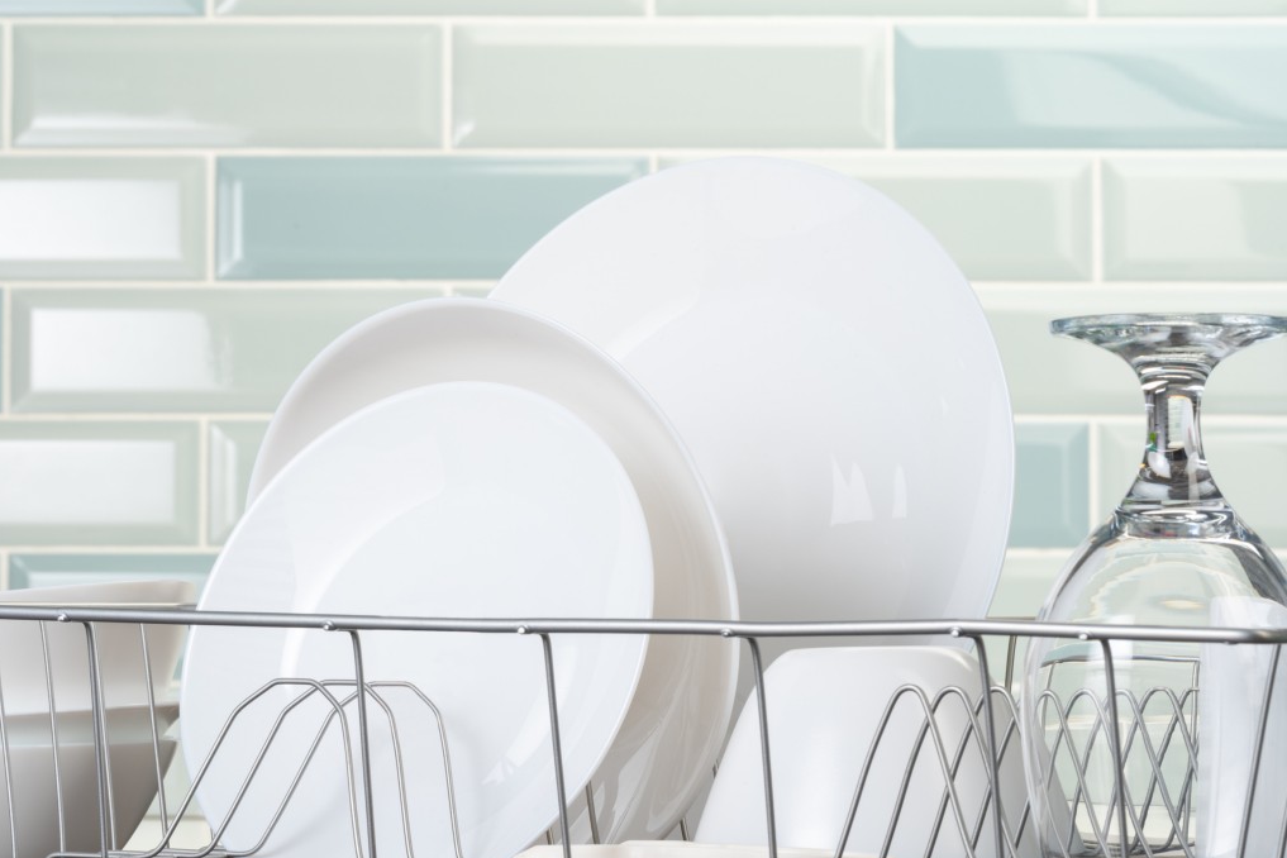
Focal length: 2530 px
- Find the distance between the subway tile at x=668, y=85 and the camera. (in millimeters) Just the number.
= 1265
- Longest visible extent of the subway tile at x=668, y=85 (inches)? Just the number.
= 8
